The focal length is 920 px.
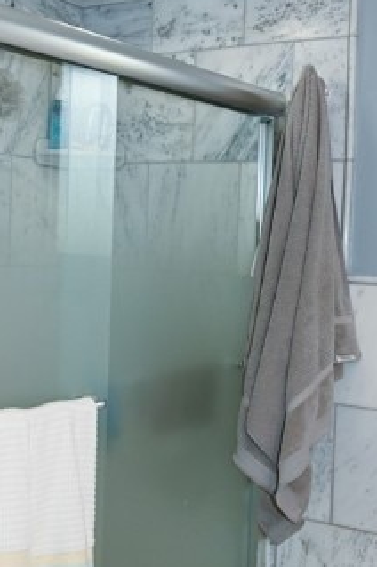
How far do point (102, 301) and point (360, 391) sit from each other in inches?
31.1

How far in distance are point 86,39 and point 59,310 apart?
0.51 metres

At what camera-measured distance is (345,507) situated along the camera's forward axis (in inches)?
92.8

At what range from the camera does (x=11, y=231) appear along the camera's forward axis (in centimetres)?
165

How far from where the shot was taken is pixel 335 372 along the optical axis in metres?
2.32

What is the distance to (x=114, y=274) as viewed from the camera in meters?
1.92

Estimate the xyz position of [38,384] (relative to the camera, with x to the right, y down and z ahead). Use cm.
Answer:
(-28, 19, 173)

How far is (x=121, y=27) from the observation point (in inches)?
108

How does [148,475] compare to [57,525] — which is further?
[148,475]

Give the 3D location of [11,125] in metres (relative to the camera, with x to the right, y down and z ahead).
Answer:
(-0.31, -0.28, 1.63)

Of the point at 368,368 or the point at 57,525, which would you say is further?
the point at 368,368

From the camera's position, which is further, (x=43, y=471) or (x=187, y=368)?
(x=187, y=368)

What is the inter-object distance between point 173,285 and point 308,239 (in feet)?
1.10

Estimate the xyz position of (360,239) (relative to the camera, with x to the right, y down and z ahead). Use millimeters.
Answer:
(436, -113, 2321)

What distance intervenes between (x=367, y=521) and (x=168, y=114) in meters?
1.13

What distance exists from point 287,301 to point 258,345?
0.13 meters

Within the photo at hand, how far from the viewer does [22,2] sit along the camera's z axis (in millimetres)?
2609

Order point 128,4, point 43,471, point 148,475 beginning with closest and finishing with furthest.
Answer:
1. point 43,471
2. point 148,475
3. point 128,4

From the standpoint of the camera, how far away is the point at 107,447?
1.93m

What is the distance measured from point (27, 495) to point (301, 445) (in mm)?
715

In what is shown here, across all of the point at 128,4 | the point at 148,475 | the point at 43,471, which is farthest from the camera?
the point at 128,4

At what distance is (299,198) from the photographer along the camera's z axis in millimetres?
2164

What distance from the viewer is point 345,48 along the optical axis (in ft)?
7.65
